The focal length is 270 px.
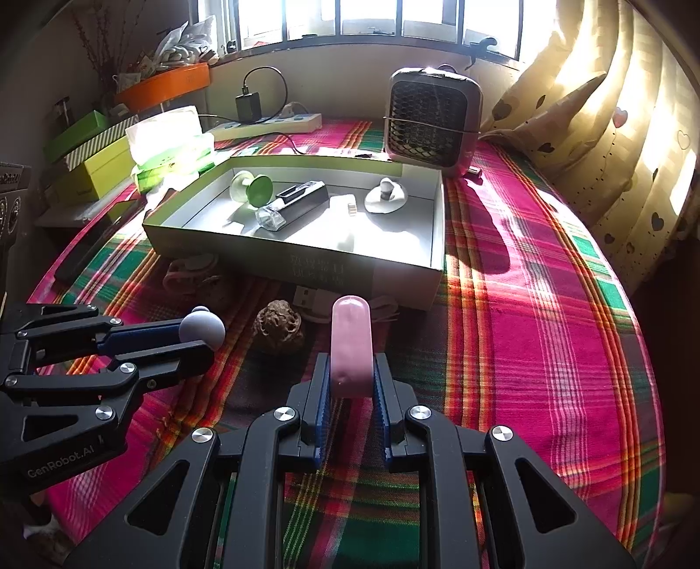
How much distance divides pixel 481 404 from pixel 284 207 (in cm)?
19.8

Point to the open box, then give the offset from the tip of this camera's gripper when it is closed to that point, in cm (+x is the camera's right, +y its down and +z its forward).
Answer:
[372,267], offset (1.2, -5.1, 1.6)

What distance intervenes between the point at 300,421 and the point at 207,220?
0.231m

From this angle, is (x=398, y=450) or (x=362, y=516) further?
(x=362, y=516)

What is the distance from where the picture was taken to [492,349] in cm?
14.4

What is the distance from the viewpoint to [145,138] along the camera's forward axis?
268 millimetres

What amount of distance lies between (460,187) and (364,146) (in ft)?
0.583

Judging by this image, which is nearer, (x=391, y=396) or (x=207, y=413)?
(x=391, y=396)

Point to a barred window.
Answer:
[350, 19]

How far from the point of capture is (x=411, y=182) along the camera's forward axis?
243 mm

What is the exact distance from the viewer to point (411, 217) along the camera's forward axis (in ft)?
0.748

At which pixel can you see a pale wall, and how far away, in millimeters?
(345, 79), 480 millimeters

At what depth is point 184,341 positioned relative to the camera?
0.401ft

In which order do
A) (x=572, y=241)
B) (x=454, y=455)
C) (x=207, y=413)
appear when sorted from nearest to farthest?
(x=454, y=455), (x=207, y=413), (x=572, y=241)

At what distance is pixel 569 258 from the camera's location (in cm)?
20.2

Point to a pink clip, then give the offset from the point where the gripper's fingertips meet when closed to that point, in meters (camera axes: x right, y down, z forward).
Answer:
(351,345), offset (0.000, -0.015, -0.018)

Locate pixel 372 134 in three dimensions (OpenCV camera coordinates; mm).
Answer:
(44, -287, 425)

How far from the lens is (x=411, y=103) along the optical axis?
0.248 metres

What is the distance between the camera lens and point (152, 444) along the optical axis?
10.3cm

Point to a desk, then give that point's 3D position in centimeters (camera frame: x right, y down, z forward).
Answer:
(546, 315), at (14.5, 1.6, 15.8)

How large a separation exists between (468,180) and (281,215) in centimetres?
24.1

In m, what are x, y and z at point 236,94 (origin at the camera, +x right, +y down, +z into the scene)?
(-0.304, -0.537, 0.534)
